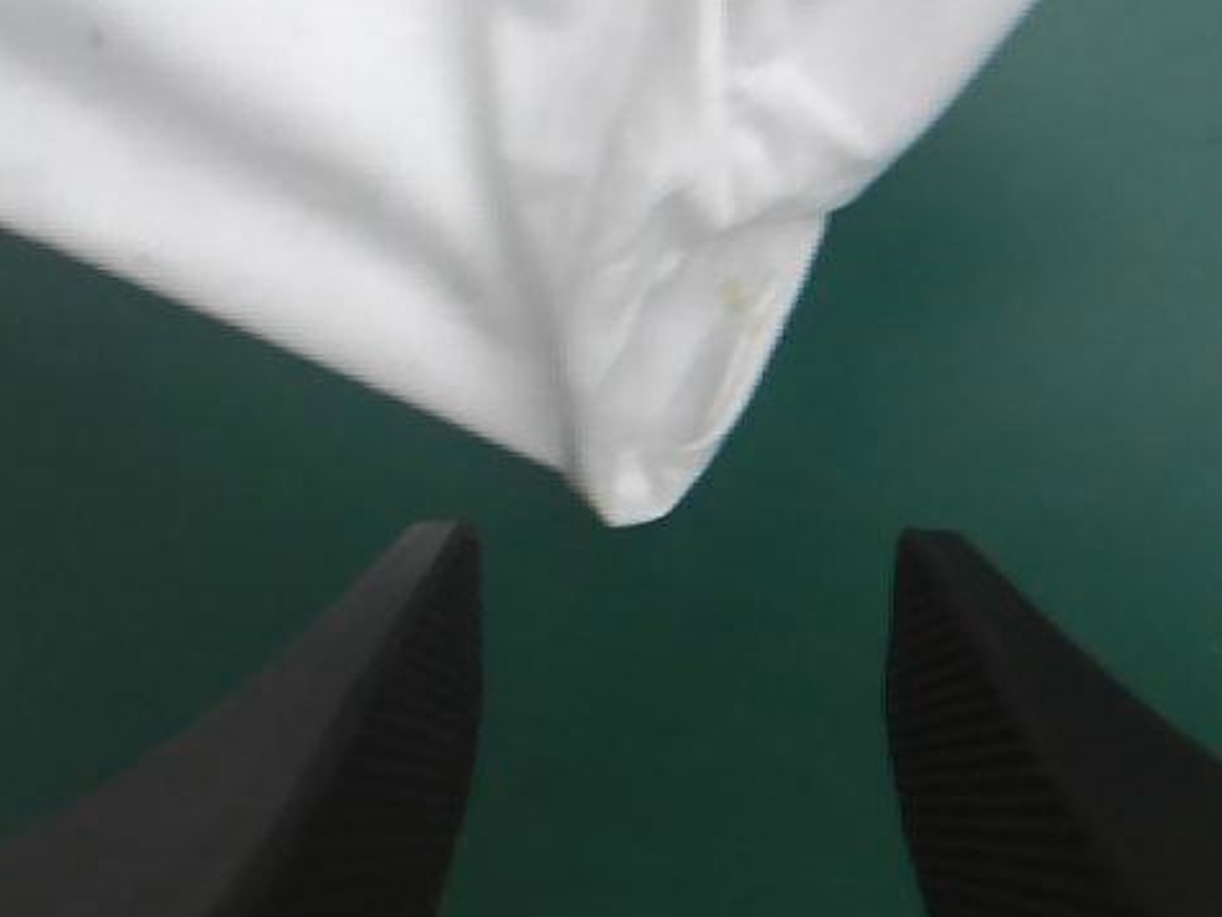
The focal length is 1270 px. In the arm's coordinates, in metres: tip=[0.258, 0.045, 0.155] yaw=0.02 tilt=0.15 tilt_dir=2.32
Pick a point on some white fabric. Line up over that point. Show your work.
White fabric: at (471, 60)
Going straight down, the gripper lands at: (729, 367)
Gap right in the image ≈ -0.040 m
Gap up in the image ≈ 0.047 m
Image right, in the arm's axes = (cos(yaw), sin(yaw)) = (cos(0.02), sin(0.02)) = (1.000, 0.020)
Image up, in the arm's axes = (-sin(yaw), cos(yaw)) = (-0.020, 1.000)
Move = gap right × image right + gap up × image up = -0.040 × (1.000, 0.020) + 0.047 × (-0.020, 1.000) = (-0.041, 0.046) m
New position = tip + move = (0.258, 0.045) + (-0.041, 0.046) = (0.217, 0.091) m
Length of the move = √((-0.041)² + 0.046²) = 0.062 m
Lined up already (within 0.02 m)? 0.062 ≥ 0.02, so no
